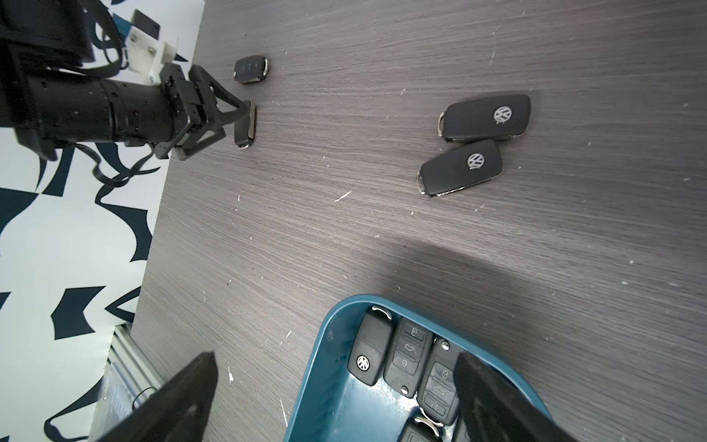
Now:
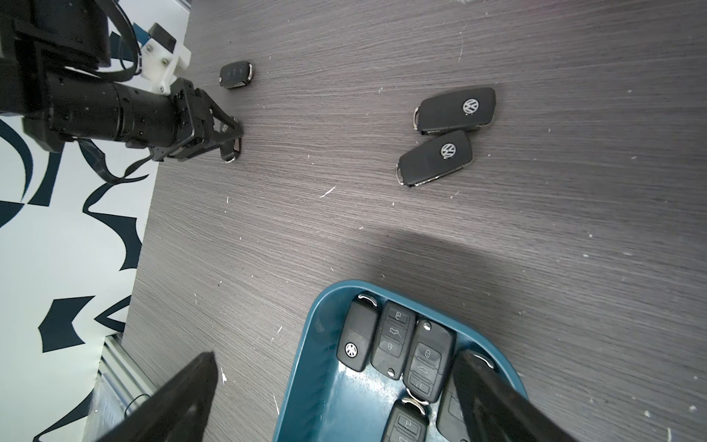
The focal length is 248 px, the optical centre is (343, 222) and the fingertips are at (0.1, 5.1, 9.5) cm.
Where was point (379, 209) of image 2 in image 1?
[397, 217]
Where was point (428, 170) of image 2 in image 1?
[453, 180]
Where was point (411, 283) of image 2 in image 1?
[428, 297]
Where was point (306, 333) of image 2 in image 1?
[319, 344]
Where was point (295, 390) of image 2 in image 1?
[306, 400]
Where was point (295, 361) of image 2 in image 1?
[307, 370]
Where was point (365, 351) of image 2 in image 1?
[378, 365]
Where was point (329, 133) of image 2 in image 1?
[346, 135]
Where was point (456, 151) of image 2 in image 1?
[484, 162]
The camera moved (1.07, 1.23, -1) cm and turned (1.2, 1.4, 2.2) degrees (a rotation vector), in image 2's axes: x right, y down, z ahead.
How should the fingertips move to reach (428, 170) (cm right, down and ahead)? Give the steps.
In image 1: (453, 180)
Lens distortion: small
Without the rotation = (453, 180) rotated by (-1.2, -1.4, -2.2) degrees = (444, 182)
Shift in x = 444 - 428 = 16 px
Pixels from centre = 444 - 343 = 101 px
Depth = (focal length * move right - pixels from centre * move ahead) / shift = (248 * 1.07 - 101 * (-1)) / 16 = (265.36 - (-101)) / 16 = 366.36 / 16 = 22.9 cm
Right of the camera ≈ 7.9 cm
Down from the camera ≈ -4.4 cm
Offset = (right, down, depth) - fingertips = (7.9, -4.4, 22.9) - (0.1, 5.1, 9.5) = (7.8, -9.5, 13.4) cm
Between the fingers? no
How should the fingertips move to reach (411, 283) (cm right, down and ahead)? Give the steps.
In image 1: (428, 297)
Lens distortion: small
Without the rotation = (428, 297) rotated by (-1.2, -1.4, -2.2) degrees = (425, 299)
Shift in y = 299 - 283 = 16 px
Pixels from centre = 299 - 222 = 77 px
Depth = (focal length * move down - pixels from centre * move ahead) / shift = (248 * 1.23 - 77 * (-1)) / 16 = (305.04 - (-77)) / 16 = 382.04 / 16 = 23.9 cm
Right of the camera ≈ 6.6 cm
Down from the camera ≈ 5.5 cm
Offset = (right, down, depth) - fingertips = (6.6, 5.5, 23.9) - (0.1, 5.1, 9.5) = (6.5, 0.4, 14.4) cm
Between the fingers? no
